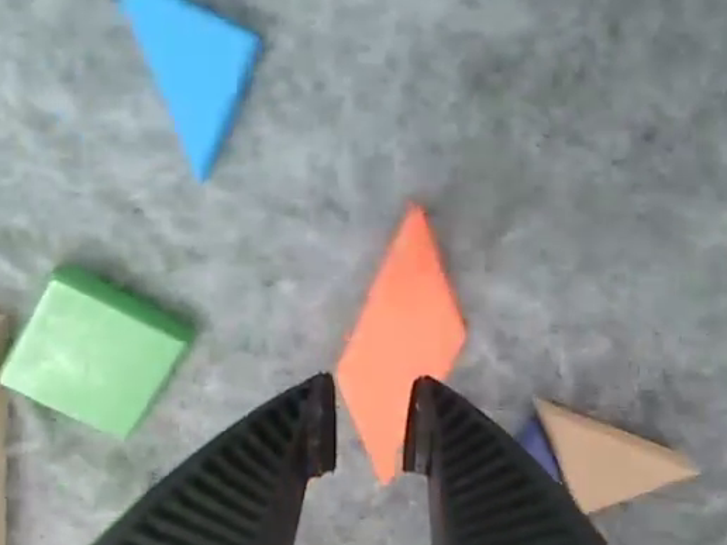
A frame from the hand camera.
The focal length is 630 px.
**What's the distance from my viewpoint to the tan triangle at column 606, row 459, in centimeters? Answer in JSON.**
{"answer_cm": 17.1}

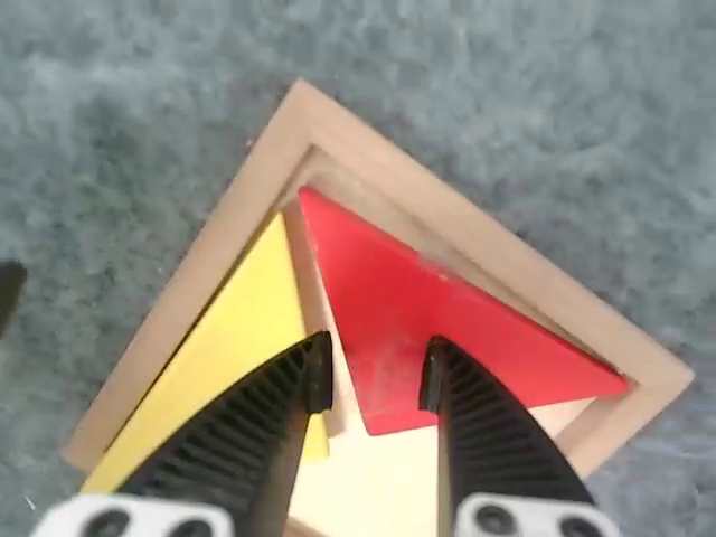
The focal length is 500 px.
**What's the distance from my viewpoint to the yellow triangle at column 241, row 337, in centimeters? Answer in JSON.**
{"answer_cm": 12.5}

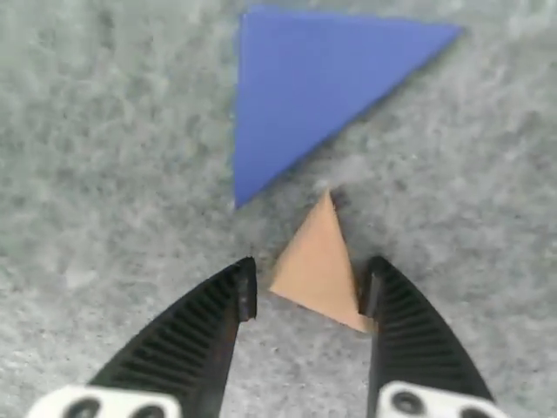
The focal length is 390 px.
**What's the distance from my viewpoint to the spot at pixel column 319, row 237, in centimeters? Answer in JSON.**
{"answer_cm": 10.9}

